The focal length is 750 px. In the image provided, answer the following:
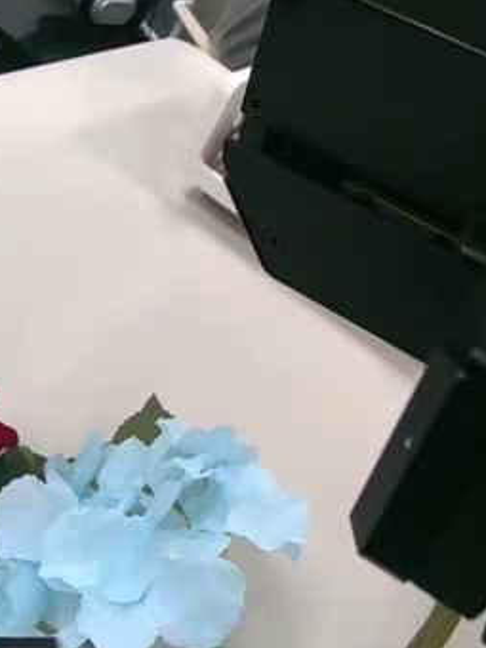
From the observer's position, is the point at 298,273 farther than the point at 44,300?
No

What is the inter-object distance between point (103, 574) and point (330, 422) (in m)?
0.320

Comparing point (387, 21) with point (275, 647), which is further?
point (275, 647)

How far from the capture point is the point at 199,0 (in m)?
1.530

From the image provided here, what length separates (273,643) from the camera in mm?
427

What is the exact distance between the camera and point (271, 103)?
11.2cm

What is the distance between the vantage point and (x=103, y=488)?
34.2cm

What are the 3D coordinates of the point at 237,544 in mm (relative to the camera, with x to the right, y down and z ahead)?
(-3, 134, 466)

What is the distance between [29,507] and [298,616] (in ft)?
0.662

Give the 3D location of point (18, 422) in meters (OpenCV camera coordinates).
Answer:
(-0.129, 0.056, 0.452)

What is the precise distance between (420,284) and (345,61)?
1.36 inches

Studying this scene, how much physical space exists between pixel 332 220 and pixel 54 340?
0.426m

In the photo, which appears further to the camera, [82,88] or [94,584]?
[82,88]

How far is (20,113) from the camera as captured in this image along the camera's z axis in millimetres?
707

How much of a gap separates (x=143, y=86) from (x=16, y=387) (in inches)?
21.43

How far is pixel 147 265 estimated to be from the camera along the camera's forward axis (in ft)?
2.086

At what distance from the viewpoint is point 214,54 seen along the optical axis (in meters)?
1.376

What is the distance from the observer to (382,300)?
0.385 feet

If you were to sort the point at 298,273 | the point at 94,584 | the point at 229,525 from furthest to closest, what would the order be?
1. the point at 229,525
2. the point at 94,584
3. the point at 298,273

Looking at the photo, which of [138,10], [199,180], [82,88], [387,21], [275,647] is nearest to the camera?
[387,21]

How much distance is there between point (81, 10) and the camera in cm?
236.5

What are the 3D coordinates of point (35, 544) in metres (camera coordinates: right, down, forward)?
(-0.083, 0.089, 0.315)

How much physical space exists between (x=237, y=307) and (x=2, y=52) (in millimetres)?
1865
